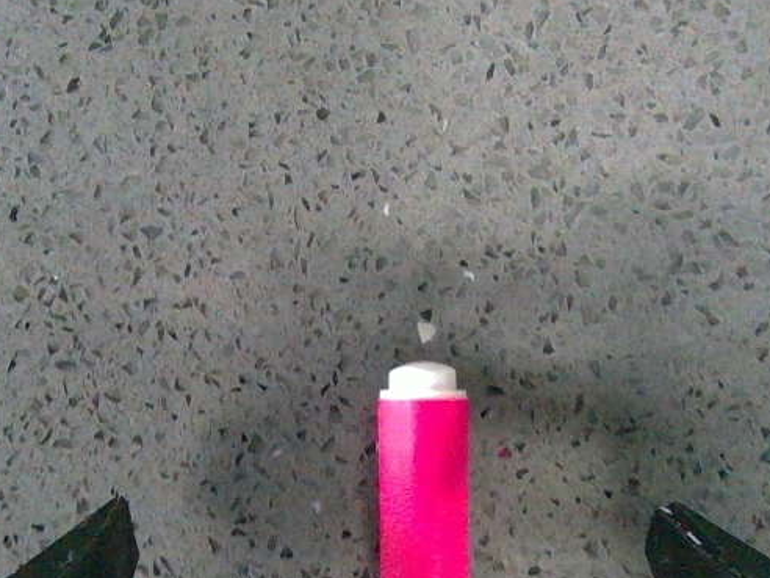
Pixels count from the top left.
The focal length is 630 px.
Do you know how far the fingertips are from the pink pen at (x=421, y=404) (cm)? Roughly 2.0 centimeters
